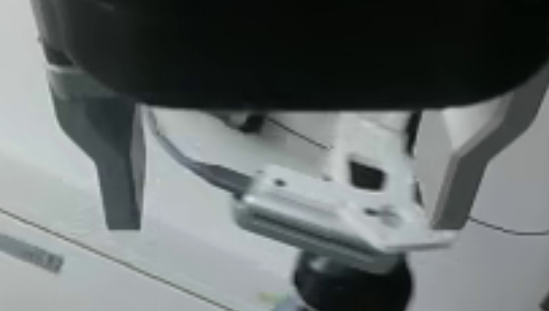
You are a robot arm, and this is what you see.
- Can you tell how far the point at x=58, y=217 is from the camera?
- about 1.32 meters
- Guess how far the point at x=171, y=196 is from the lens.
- about 1.52 meters
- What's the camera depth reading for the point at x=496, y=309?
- about 1.50 meters
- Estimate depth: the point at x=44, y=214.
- about 1.30 meters
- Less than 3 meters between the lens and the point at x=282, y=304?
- yes
